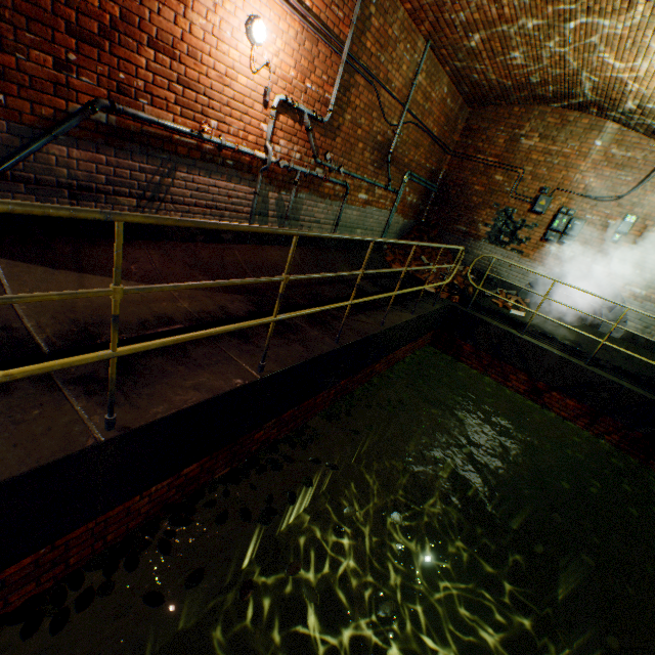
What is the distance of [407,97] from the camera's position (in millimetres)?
6457

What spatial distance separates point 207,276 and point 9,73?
2.22 m

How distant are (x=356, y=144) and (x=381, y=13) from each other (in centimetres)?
178

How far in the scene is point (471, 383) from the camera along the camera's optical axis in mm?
7867

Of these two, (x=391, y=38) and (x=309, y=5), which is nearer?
(x=309, y=5)

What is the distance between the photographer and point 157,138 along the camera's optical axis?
3.46 meters

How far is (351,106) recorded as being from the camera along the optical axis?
5449 mm

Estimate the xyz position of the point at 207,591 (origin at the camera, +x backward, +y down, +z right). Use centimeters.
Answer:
(-463, 373, -170)

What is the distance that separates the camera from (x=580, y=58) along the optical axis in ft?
18.3

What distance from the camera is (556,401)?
6.92 metres

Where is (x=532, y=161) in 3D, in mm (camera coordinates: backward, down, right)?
(-8250, -4189, 5169)

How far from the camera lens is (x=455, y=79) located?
7.37 m

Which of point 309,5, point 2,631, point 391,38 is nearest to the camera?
point 2,631

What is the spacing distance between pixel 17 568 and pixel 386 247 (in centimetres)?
832

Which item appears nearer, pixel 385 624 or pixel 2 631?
pixel 2 631

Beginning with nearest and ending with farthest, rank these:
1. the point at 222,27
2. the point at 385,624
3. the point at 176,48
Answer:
the point at 176,48 → the point at 222,27 → the point at 385,624

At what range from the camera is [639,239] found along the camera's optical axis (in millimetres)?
7391

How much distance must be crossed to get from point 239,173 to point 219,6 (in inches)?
63.5

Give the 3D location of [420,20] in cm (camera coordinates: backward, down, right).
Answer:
(-555, -520, 157)

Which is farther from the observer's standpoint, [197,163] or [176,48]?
[197,163]

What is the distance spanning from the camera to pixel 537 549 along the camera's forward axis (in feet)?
12.2

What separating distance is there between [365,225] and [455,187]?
364 cm

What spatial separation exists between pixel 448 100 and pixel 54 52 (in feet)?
26.2
